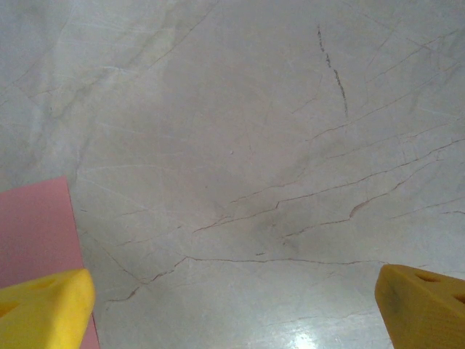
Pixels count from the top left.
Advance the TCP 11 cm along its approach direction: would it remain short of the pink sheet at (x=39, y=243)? no
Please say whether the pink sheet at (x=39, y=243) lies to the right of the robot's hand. no
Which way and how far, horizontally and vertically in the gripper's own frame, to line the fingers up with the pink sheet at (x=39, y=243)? left: 13.4 cm, down: 5.6 cm
